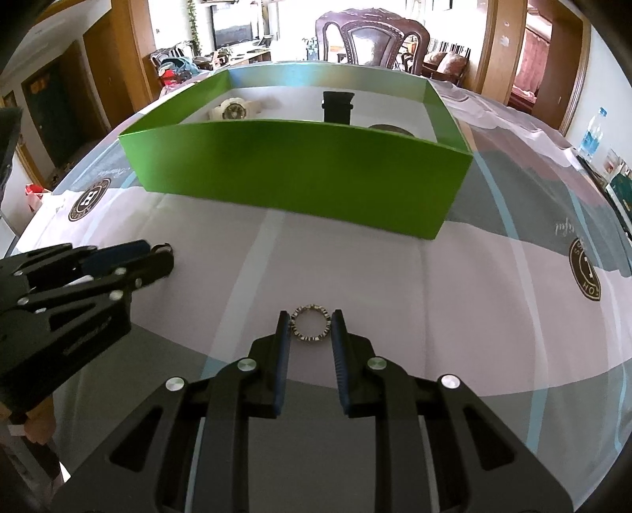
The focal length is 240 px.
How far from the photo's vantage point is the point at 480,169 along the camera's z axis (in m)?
0.222

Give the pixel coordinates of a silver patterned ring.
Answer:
[311, 322]

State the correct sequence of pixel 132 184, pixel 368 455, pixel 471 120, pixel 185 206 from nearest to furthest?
pixel 368 455, pixel 185 206, pixel 132 184, pixel 471 120

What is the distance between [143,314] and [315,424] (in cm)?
12.8

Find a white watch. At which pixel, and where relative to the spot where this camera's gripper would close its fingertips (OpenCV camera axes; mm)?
[233,108], offset (-96, -216, 114)

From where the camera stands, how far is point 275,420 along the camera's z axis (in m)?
0.101

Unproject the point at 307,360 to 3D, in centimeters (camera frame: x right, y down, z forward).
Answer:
(-0.2, 5.4, 11.9)

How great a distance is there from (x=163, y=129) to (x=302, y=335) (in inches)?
6.71

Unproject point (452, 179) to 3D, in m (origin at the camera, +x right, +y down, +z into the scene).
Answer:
(0.078, -0.043, 0.115)

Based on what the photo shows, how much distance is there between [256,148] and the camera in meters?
0.137

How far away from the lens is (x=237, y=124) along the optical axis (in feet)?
0.406

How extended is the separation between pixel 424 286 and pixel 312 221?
89 mm

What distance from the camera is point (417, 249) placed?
15.8cm

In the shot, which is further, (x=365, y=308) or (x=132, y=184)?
(x=132, y=184)

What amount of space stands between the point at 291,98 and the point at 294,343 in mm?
305

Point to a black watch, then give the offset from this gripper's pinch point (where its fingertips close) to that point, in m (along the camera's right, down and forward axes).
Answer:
(337, 106), offset (0.016, -0.139, 0.013)

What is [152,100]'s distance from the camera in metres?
2.099

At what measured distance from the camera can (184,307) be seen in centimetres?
13.6

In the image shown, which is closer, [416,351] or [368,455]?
[368,455]

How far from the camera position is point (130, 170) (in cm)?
24.2
